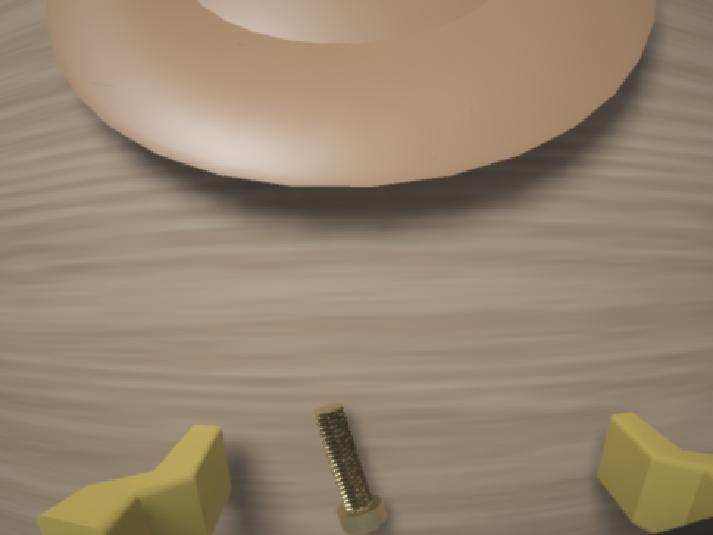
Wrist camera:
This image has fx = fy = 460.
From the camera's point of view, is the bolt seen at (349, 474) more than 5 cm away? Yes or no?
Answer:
yes
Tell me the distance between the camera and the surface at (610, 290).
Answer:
11.7 cm
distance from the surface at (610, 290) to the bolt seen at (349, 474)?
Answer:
8.7 cm
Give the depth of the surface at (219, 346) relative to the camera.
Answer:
11.8 cm
